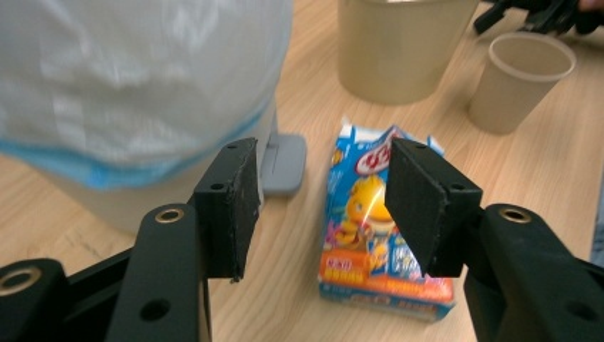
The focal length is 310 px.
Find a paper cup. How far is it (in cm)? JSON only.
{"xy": [520, 79], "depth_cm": 27.5}
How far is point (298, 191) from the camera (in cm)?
30.9
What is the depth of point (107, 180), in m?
0.152
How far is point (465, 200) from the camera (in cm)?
7.6
